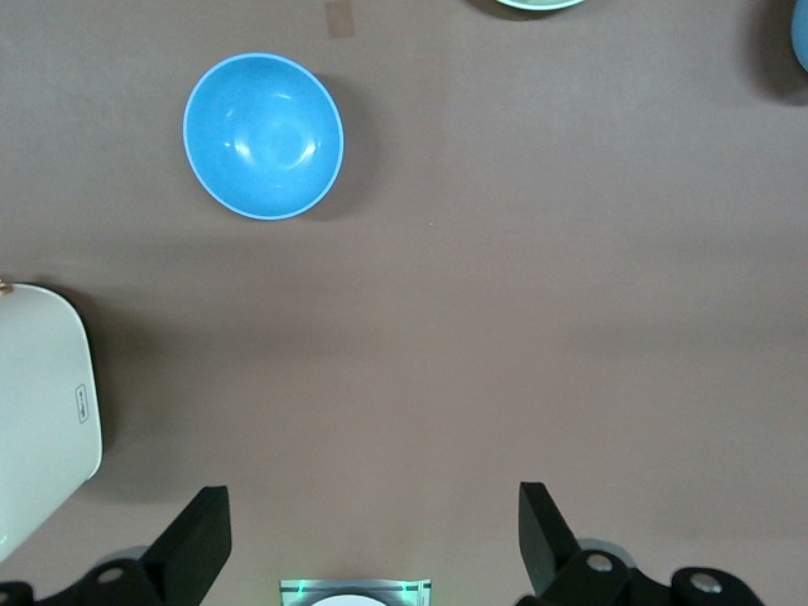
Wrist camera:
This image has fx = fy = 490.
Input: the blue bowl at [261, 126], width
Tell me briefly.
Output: Just about 0.133 m.
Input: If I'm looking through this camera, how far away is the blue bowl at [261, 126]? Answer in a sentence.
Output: It's about 0.446 m away.
